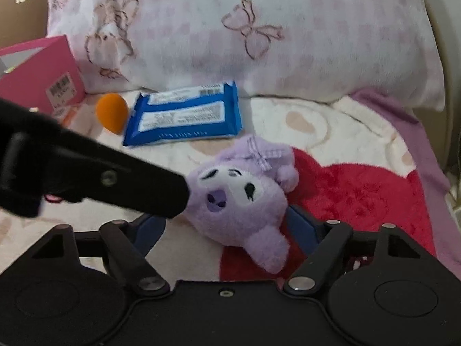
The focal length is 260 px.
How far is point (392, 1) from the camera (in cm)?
22.3
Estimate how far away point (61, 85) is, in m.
0.301
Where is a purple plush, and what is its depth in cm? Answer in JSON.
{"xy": [237, 204], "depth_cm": 15.1}
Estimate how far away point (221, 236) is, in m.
0.157
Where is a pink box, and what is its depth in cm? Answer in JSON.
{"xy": [34, 73], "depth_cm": 24.9}
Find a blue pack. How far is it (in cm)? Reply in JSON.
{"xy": [203, 112], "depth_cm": 26.2}
